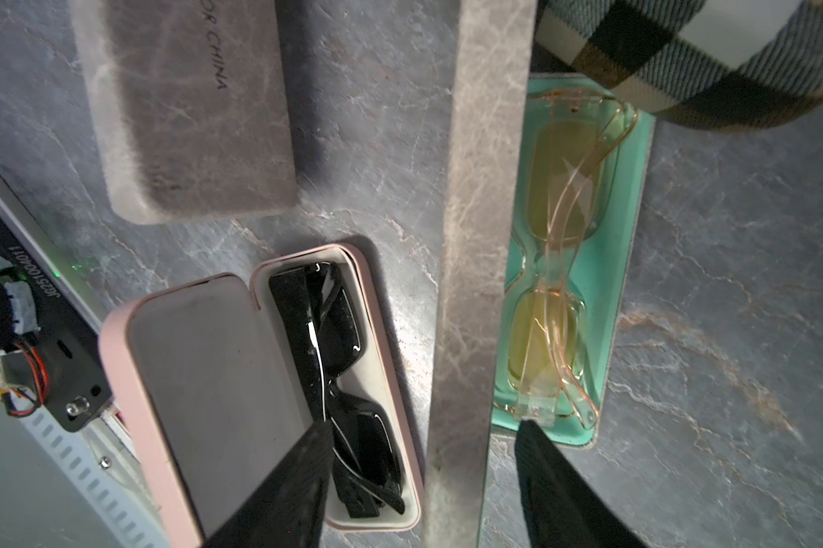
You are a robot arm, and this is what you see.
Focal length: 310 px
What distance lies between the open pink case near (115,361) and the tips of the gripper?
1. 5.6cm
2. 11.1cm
2.

